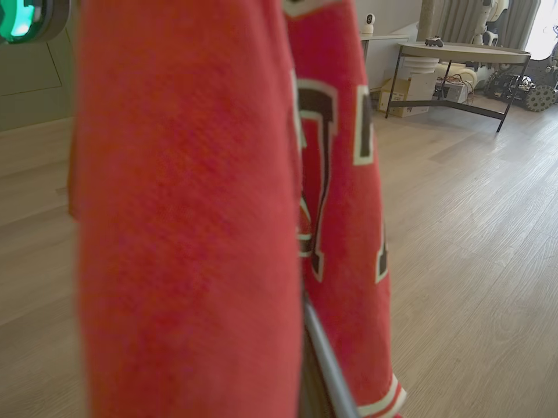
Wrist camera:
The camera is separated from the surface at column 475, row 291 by 78.2 cm.
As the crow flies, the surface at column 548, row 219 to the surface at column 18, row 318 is 169.0 cm.
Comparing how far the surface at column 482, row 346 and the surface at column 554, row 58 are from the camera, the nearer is the surface at column 482, row 346.
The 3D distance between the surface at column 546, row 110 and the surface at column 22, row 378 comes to 351.2 cm.
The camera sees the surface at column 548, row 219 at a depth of 107.8 cm.
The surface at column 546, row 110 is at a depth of 241.7 cm.
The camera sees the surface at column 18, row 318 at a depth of 65.9 cm.
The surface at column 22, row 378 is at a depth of 54.8 cm.
